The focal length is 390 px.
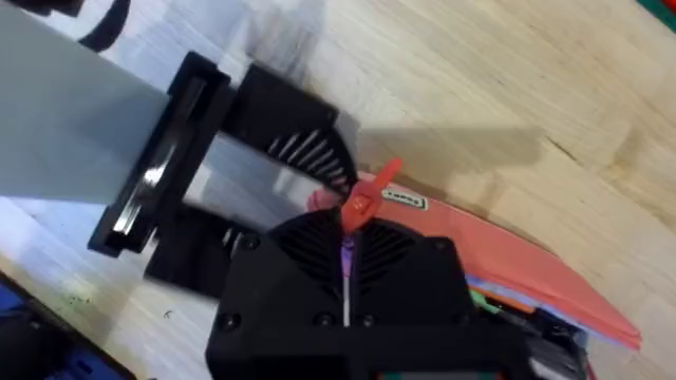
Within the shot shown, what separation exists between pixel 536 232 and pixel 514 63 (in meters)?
0.135

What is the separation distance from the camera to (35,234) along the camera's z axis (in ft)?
1.106

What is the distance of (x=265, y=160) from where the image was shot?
31.9cm

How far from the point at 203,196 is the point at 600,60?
0.333 m

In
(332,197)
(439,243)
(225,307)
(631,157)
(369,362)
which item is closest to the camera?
(369,362)

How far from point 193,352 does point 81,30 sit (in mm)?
289

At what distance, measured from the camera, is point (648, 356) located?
31.1 centimetres

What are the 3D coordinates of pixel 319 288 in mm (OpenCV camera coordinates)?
(-9, 39, 144)

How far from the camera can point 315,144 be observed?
20.2 cm

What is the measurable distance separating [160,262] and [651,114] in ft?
1.159

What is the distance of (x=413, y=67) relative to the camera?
305 millimetres

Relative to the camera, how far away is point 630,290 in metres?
0.307

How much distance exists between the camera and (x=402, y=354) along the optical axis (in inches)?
4.06

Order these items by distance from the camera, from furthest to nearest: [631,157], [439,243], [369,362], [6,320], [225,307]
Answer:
[6,320] > [631,157] > [439,243] > [225,307] > [369,362]

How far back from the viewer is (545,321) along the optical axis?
0.240 m

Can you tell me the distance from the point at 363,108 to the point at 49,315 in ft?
1.076

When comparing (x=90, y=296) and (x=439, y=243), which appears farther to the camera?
(x=90, y=296)

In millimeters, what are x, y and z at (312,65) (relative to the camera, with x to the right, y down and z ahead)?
(-25, -95, 310)

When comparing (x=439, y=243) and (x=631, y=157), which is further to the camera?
(x=631, y=157)

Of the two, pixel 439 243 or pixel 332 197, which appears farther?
pixel 332 197

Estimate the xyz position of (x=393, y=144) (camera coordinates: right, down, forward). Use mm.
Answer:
(41, -33, 311)

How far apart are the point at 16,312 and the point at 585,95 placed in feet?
1.637

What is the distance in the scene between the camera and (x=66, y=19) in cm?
32.0
